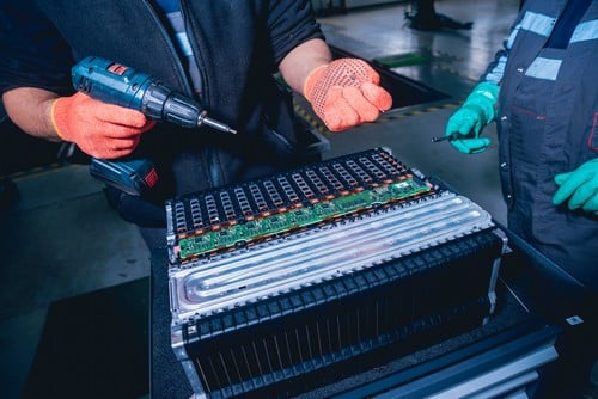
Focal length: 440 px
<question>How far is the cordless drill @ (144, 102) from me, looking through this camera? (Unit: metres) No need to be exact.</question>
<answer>Approximately 0.57 metres.</answer>
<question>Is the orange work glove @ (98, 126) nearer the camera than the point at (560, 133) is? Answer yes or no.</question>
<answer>yes</answer>
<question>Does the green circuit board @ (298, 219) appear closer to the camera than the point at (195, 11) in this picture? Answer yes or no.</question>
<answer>yes</answer>
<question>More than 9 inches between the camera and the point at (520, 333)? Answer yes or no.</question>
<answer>yes</answer>
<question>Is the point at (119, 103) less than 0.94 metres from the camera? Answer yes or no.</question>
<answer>yes</answer>
